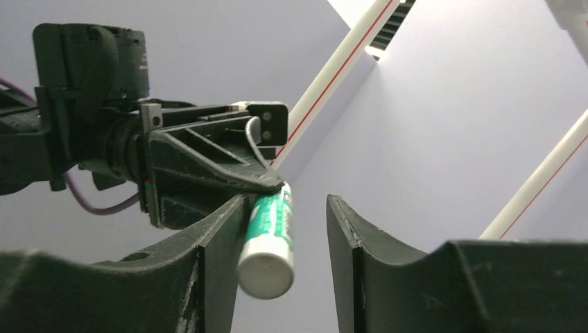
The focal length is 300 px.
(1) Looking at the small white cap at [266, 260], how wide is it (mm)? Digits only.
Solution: 18
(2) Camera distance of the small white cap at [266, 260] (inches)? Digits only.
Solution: 3.9
